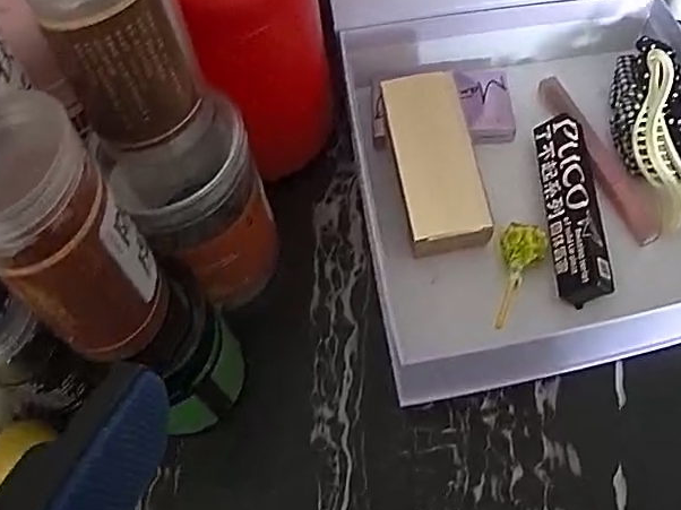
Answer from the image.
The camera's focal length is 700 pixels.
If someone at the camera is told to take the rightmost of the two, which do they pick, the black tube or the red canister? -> the black tube
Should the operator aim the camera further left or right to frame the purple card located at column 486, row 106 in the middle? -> right
